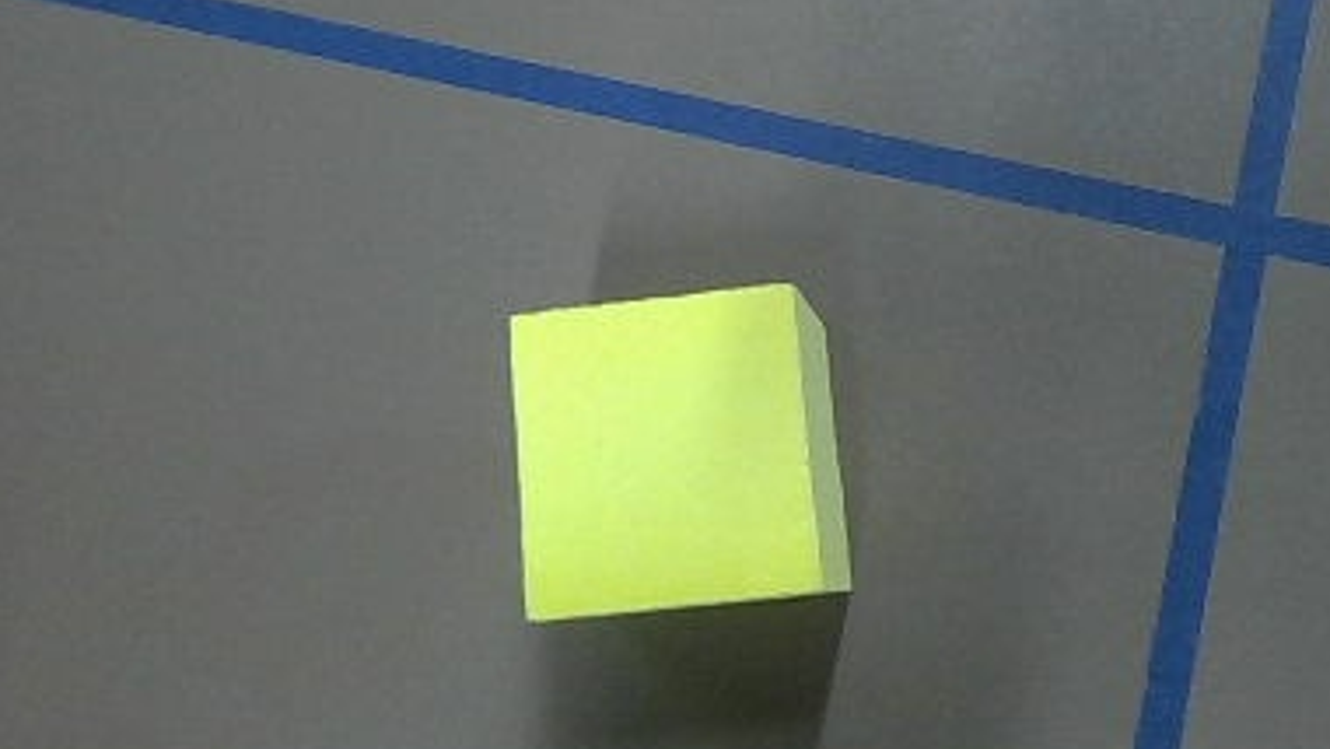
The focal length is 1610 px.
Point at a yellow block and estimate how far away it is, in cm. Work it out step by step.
Position in the image: (677, 414)
Opposite edges: (659, 299), (689, 602)
Size in pixels = sqrt((689 - 659)^2 + (602 - 299)^2) = 304 px
Real size ≈ 6.1 cm
Depth = focal length * real size / size in pixels = 1610 * 6.1 / 304 = 32.3 cm
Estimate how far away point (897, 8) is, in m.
0.41
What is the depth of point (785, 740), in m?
0.37
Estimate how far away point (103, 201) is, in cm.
41.3
